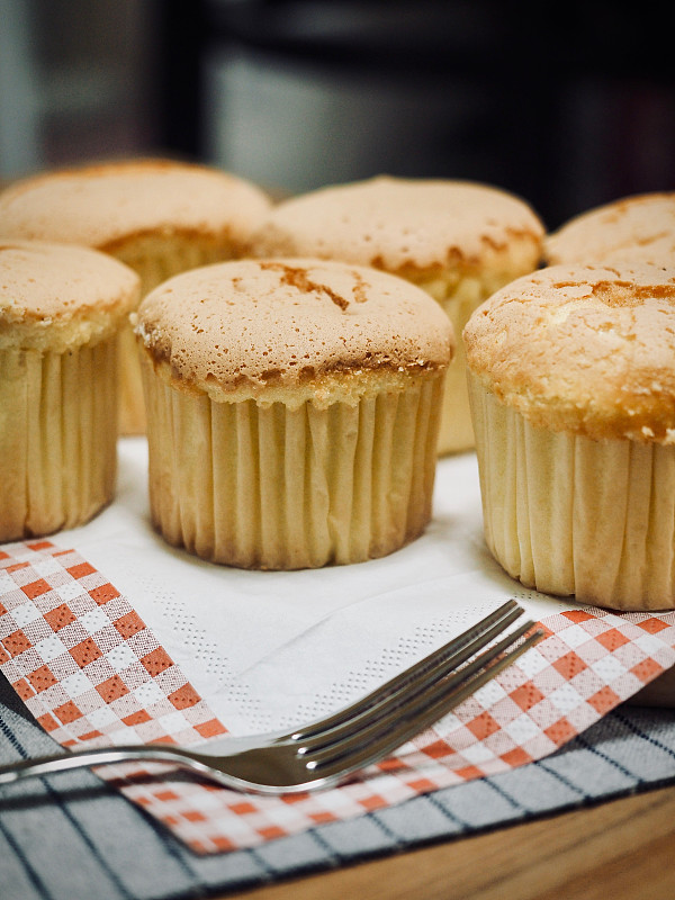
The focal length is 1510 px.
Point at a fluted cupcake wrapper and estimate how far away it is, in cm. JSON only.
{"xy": [293, 474], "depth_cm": 30.7}
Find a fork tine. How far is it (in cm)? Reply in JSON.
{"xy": [420, 710], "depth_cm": 27.1}
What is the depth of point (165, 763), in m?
0.259
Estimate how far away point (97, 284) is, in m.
0.326
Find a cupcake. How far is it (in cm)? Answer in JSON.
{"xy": [291, 412], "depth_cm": 30.3}
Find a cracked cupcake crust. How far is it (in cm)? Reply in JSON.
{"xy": [288, 329], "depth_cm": 30.2}
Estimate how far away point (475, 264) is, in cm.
35.3
